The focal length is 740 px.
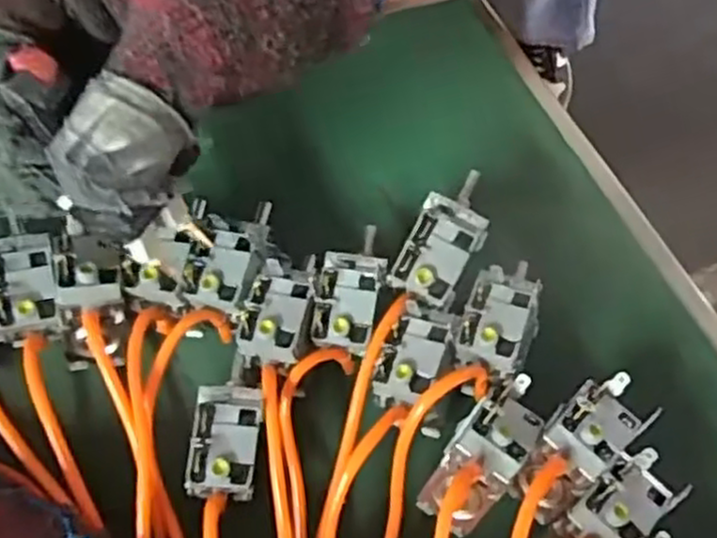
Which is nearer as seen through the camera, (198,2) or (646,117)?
(198,2)

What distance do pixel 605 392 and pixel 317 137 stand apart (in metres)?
0.179

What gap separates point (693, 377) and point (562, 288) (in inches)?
2.61

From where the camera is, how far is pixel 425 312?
0.939ft

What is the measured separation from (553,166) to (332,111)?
10.9 cm

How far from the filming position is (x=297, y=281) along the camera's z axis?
294 millimetres

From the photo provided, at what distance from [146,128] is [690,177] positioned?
4.298ft

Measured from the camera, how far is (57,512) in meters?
0.262

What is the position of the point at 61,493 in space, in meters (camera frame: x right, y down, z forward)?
(-0.109, 0.083, 0.278)

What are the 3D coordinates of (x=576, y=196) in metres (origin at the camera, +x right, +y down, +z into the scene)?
(0.101, -0.034, 0.341)

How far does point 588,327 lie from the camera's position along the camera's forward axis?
1.056 feet

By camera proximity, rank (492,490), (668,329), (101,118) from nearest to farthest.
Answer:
(101,118)
(492,490)
(668,329)

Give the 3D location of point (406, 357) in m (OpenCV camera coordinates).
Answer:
(0.018, 0.033, 0.272)

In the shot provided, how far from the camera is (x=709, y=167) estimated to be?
1336mm

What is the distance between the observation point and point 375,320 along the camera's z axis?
0.282 meters

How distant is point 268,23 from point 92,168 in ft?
0.238

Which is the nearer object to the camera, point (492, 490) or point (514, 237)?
point (492, 490)

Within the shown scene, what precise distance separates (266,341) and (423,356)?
0.058 metres

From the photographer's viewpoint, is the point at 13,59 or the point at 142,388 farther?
the point at 142,388

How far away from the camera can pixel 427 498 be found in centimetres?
27.7

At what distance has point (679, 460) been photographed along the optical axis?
0.298m

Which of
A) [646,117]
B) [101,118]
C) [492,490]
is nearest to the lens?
[101,118]

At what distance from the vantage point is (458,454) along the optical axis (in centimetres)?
26.3
